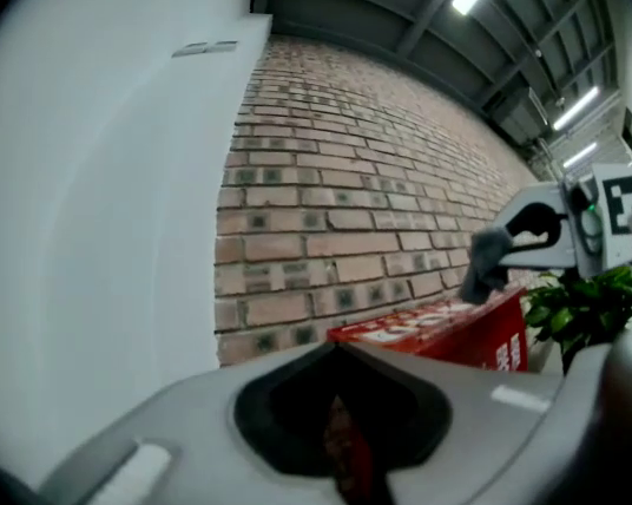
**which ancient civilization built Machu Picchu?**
Machu Picchu was built by the Inca.

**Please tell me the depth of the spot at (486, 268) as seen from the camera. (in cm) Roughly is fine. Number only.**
13

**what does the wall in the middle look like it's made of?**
Brick

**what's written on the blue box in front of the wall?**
The box is red, not blue, with white markings.

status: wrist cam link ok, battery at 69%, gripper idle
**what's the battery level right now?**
69%

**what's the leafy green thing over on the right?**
It's a plant with green leaves.

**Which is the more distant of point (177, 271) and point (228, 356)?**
point (228, 356)

